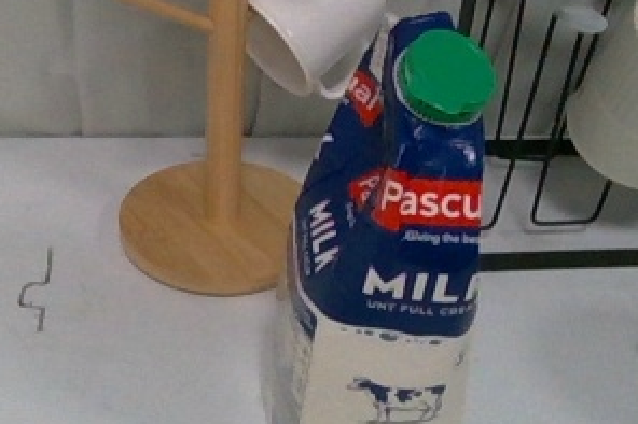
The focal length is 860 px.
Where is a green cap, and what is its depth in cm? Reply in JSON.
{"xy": [445, 67], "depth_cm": 27.8}
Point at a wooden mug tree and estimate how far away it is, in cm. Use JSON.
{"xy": [203, 224], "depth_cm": 51.7}
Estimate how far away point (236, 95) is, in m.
0.472
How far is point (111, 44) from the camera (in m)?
0.564
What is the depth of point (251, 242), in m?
0.505
